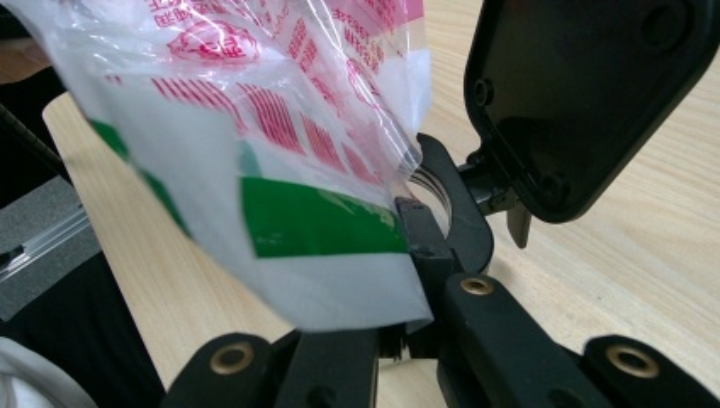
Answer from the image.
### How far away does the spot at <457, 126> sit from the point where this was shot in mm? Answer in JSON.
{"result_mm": 270}

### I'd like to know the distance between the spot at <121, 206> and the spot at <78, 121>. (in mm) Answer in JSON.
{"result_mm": 155}

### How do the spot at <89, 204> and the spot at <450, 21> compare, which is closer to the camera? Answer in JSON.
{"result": "spot at <89, 204>"}

